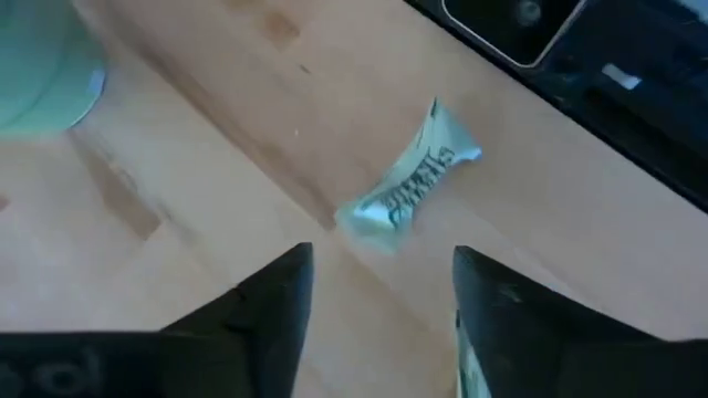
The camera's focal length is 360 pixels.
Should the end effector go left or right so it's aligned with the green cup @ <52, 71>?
left
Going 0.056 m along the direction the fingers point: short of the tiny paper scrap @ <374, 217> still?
No
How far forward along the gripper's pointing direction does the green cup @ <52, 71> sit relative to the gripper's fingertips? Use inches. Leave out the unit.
2
